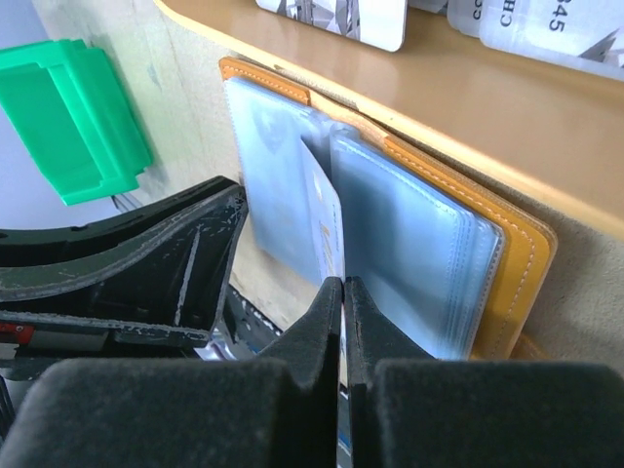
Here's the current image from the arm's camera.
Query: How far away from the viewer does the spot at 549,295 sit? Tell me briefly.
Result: The depth is 11.1 centimetres.
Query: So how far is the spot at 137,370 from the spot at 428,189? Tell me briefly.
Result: 9.4 centimetres
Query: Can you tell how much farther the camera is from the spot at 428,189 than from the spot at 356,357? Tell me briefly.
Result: Estimated 3.5 centimetres.
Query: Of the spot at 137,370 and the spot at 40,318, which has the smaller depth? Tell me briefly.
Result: The spot at 137,370 is in front.
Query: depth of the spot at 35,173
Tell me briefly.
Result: 62.3 centimetres.
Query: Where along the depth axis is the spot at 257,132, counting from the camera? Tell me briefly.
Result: Estimated at 18.1 centimetres.
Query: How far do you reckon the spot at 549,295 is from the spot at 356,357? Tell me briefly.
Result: approx 6.6 centimetres
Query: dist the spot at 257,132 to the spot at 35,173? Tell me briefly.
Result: Estimated: 57.3 centimetres.
